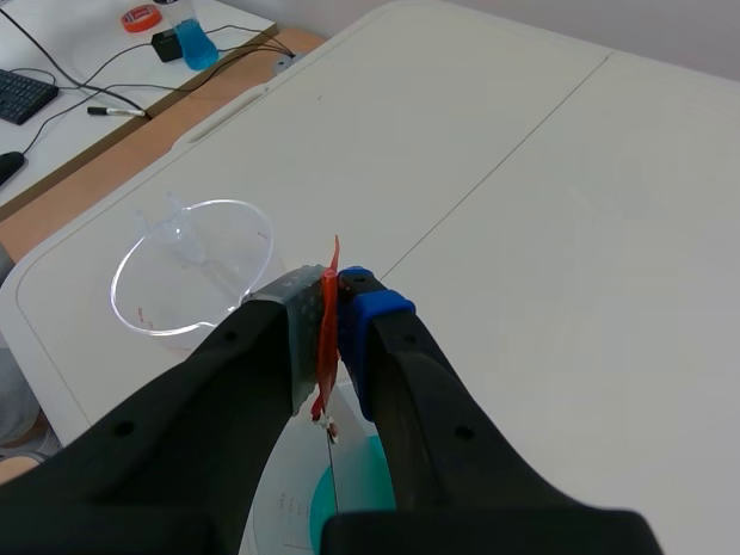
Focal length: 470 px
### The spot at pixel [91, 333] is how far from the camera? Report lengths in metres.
roughly 0.354 metres

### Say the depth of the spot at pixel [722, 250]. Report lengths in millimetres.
roughly 297 millimetres

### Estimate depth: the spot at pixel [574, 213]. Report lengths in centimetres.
roughly 33.5 centimetres

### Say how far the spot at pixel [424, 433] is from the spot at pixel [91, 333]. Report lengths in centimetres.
roughly 36.3 centimetres

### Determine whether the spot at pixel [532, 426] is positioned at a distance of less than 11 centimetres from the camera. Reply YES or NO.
NO

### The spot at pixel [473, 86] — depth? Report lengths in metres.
roughly 0.434 metres

